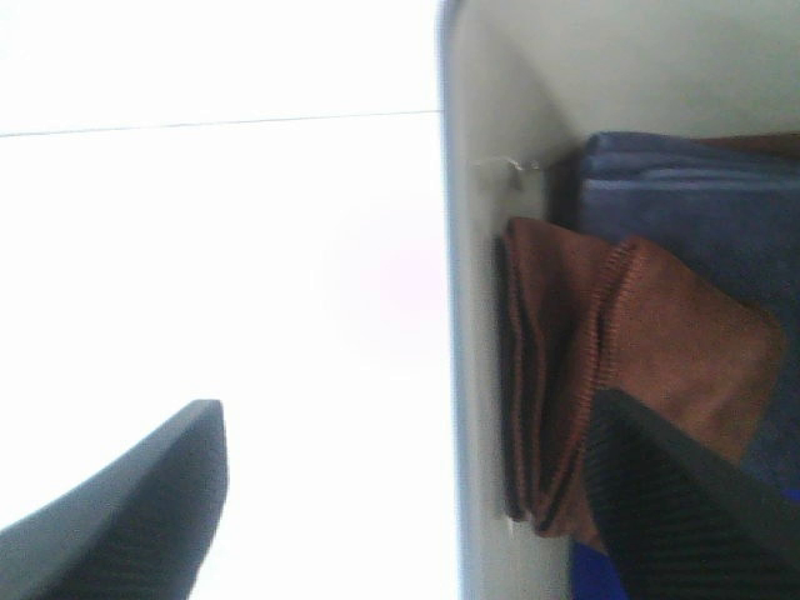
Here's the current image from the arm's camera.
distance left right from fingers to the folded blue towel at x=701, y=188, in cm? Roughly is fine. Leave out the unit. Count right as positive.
17

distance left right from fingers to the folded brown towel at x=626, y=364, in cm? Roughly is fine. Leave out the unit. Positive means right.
11

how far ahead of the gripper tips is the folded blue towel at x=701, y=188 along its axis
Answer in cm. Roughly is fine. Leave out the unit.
24

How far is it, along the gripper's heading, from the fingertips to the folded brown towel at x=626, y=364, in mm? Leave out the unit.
150

